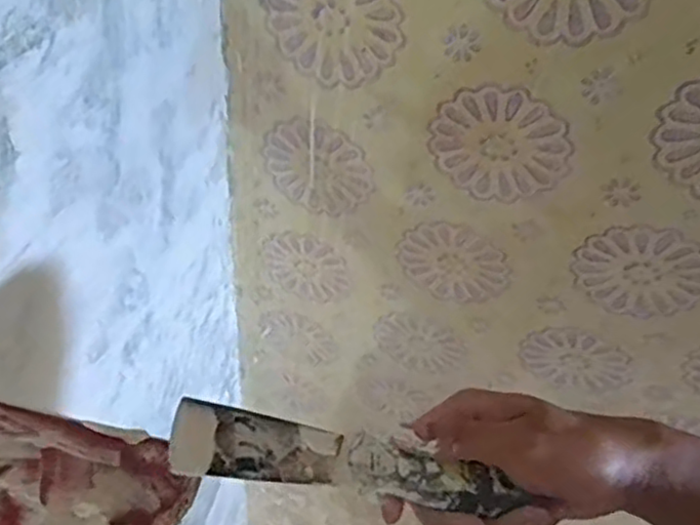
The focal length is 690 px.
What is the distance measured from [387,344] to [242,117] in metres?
0.328

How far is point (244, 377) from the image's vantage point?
40.22 inches

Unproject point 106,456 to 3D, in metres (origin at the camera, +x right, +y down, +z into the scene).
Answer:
(-0.108, 0.086, 0.304)

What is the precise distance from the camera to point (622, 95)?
0.457 meters

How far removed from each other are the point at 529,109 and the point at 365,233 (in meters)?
0.224

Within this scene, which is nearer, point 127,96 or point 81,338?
point 127,96

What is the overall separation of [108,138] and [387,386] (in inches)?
21.95

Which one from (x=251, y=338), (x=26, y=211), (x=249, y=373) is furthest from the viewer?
(x=249, y=373)

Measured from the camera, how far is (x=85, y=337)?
0.503 metres

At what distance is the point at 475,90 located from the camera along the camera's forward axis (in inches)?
19.46

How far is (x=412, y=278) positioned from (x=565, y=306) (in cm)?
14.6

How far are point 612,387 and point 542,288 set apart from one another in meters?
0.158

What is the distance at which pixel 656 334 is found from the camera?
24.54 inches

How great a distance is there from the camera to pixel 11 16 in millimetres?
305

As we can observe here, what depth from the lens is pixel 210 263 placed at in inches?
27.88

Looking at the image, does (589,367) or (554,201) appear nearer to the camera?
(554,201)

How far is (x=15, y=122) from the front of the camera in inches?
13.15

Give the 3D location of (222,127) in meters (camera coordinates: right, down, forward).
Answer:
(-0.113, -0.120, 0.611)

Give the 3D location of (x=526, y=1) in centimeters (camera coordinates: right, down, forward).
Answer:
(10.8, -16.1, 42.9)

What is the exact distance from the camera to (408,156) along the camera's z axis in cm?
57.1

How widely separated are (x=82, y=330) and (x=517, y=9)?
36.6 cm

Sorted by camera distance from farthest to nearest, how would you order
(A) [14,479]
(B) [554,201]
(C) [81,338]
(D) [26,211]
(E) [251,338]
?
(E) [251,338], (B) [554,201], (C) [81,338], (D) [26,211], (A) [14,479]
